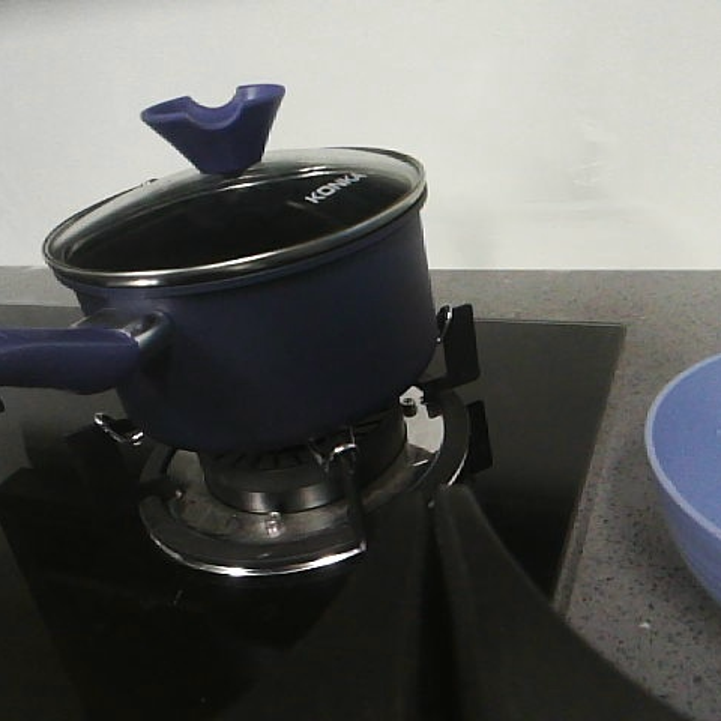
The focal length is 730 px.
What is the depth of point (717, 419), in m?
0.315
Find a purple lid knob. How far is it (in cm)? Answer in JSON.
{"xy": [223, 138], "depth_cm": 30.7}
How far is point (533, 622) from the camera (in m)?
0.076
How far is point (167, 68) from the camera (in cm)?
61.6
